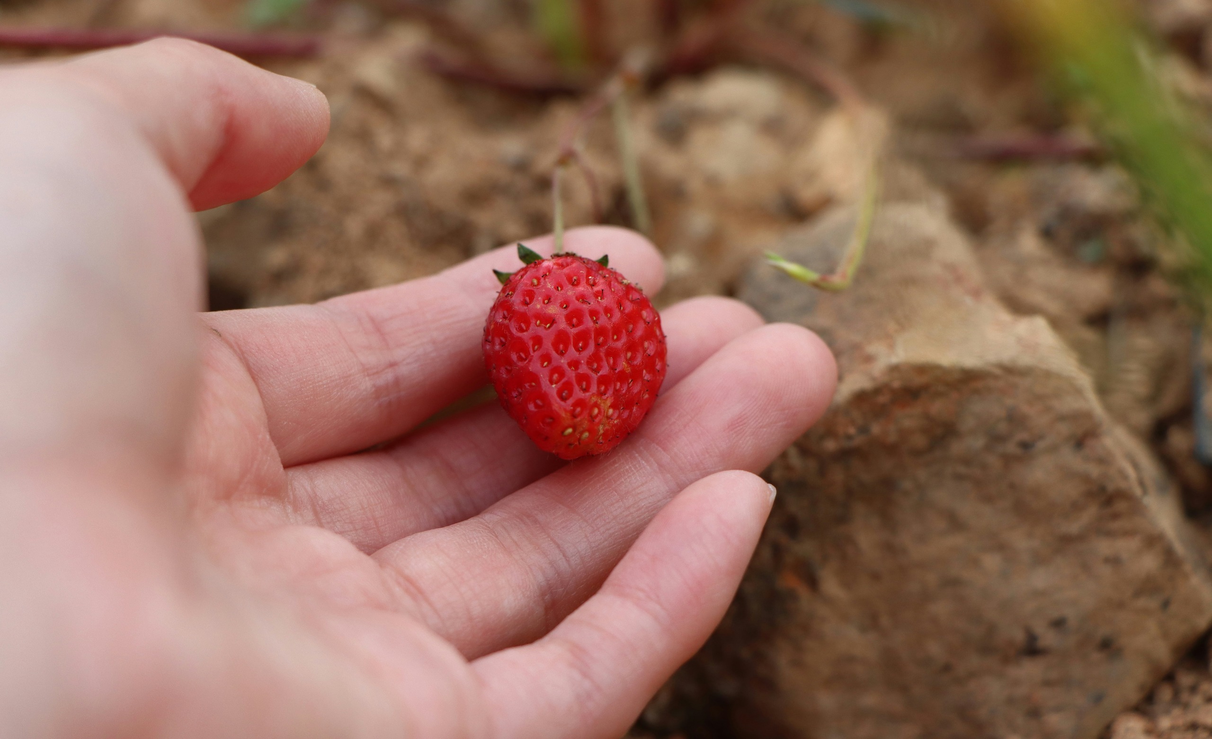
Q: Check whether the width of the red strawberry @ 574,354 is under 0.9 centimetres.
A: No.
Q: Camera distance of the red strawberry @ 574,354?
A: Approx. 146 millimetres.
